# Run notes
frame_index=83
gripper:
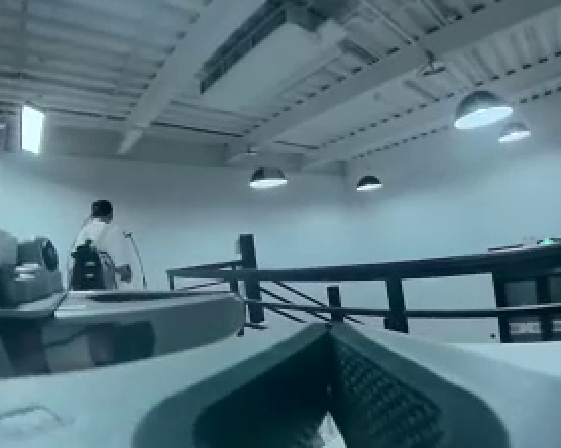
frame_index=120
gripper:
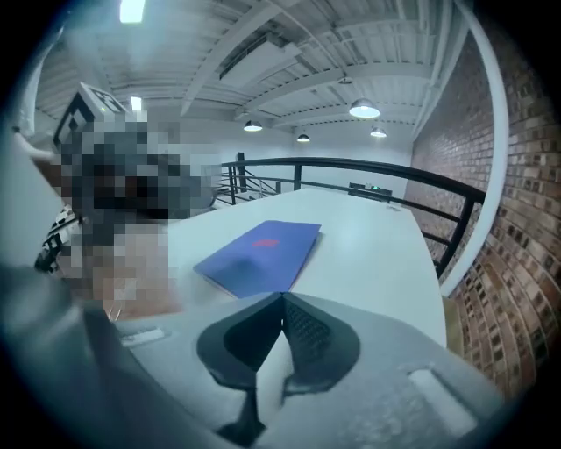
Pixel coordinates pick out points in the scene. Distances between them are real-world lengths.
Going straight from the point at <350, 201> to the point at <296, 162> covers 2.7 feet.
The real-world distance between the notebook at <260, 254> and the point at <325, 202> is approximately 1.4 feet.
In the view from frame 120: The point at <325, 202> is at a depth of 1.8 feet.
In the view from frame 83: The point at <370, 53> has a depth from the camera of 9.5 feet.
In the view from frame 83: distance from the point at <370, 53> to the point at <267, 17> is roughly 4.5 feet
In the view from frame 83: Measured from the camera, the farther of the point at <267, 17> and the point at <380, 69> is the point at <380, 69>.
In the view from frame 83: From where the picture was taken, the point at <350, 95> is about 11.0 feet away.
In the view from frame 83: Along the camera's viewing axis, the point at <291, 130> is 13.8 feet out.
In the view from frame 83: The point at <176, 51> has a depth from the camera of 8.2 feet.
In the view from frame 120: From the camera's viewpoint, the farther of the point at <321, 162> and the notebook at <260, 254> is the point at <321, 162>.
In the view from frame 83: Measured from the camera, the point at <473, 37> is 7.1 feet away.
